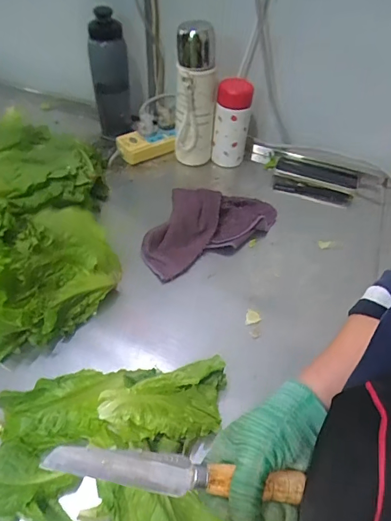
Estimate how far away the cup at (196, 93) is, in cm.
77.2
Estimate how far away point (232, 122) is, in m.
0.773
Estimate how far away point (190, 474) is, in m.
0.313
